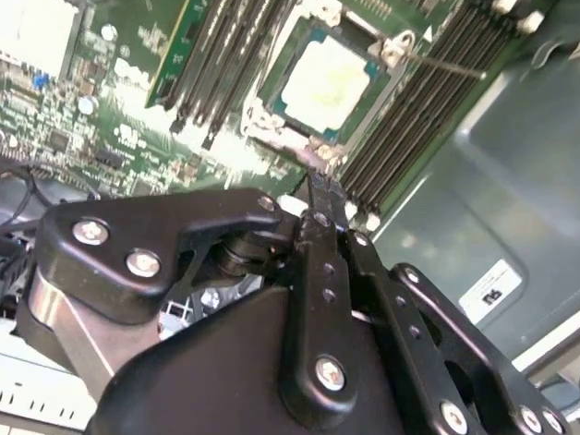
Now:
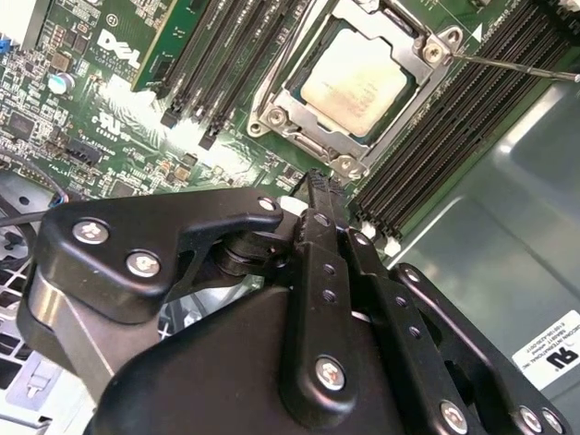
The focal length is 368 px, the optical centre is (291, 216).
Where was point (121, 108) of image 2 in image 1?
[137, 121]
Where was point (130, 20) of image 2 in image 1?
[139, 50]
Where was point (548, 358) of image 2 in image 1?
[482, 299]
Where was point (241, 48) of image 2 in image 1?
[229, 65]
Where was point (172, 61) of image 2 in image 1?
[174, 80]
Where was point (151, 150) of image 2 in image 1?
[163, 153]
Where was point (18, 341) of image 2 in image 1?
hidden
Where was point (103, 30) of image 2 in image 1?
[119, 59]
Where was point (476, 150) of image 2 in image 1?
[438, 133]
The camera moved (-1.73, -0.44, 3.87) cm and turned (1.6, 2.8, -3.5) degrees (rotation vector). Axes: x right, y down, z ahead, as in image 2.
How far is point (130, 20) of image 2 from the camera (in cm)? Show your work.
Match in image 1: (139, 50)
Lens distortion: small
Without the rotation = (139, 50) rotated by (-1.6, -2.8, 3.5) degrees = (130, 49)
Parallax in y = 49 - 20 = 29 px
Pixels from centre = 49 - 216 = -167 px
Depth = (focal length * move down - pixels from centre * move ahead) / parallax = (368 * (-0.44) - (-167) * 3.87) / 29 = (-161.92 - (-646.29)) / 29 = 484.37 / 29 = 16.7 cm
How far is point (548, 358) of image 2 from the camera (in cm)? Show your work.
Match in image 1: (482, 299)
Lens distortion: small
Without the rotation = (482, 299) rotated by (-1.6, -2.8, 3.5) degrees = (455, 319)
Parallax in x = 455 - 548 = -93 px
Pixels from centre = 455 - 291 = 164 px
Depth = (focal length * move right - pixels from centre * move ahead) / parallax = (368 * (-1.73) - 164 * 3.87) / (-93) = (-636.64 - 634.68) / (-93) = -1271.32 / (-93) = 13.7 cm
